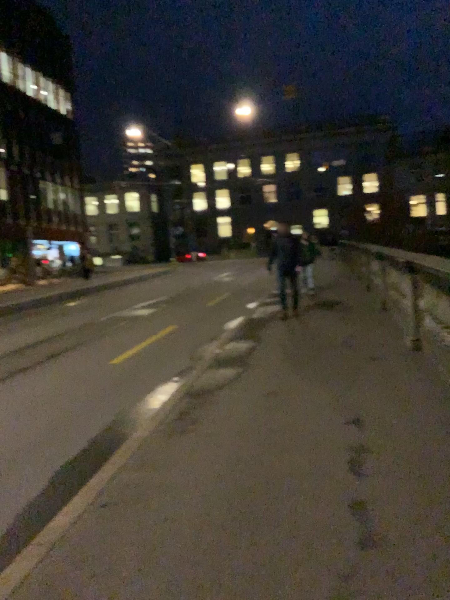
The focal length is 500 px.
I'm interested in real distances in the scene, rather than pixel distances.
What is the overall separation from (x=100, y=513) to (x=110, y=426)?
1.74 m

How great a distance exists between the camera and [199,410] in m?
4.72

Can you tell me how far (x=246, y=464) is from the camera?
3410 mm

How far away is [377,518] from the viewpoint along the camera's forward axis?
2590 mm

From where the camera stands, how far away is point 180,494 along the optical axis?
10.1ft

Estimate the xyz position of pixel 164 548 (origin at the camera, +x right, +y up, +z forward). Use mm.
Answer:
(-305, -1296, 2557)

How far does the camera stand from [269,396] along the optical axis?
490 cm

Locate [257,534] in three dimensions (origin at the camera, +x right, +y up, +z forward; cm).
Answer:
(17, -124, 259)

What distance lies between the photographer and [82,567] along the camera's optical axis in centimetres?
248

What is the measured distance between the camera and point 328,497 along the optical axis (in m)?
2.86

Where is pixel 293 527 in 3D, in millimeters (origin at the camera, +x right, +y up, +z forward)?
(358, -1214, 2611)

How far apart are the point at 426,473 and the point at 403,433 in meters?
0.61

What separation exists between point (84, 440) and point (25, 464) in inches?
21.3

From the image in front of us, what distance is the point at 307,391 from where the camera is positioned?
4895 mm

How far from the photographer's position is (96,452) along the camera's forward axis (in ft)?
13.4
